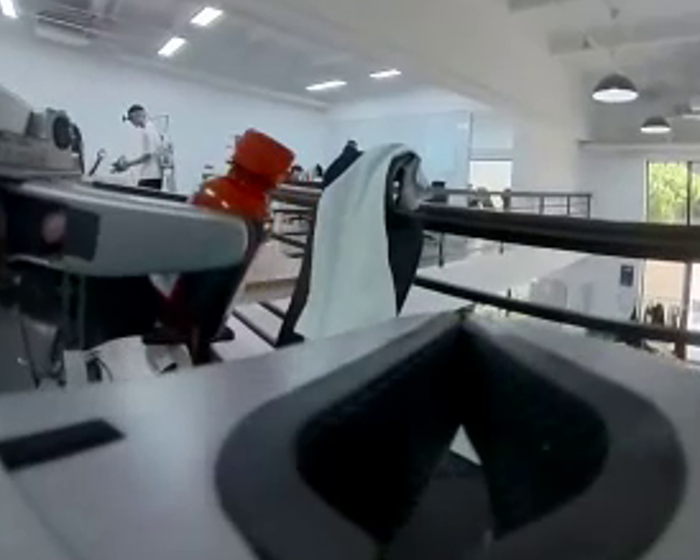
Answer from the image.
Input: How far off is the point at (407, 180) from whoever took this picture in metres?
Output: Around 0.903 m.
Input: Is distance camera to the point at (606, 37) smaller than 3 m?
Output: No
Input: Looking at this photo, is the point at (323, 264) or the point at (583, 129) farther from where the picture was taken?
Output: the point at (583, 129)
Input: The point at (364, 190): less than 0.6 m from camera?
Output: No
Input: how far away is the point at (407, 180) from the point at (591, 3)
(in metres)
Output: Approximately 4.673 m.
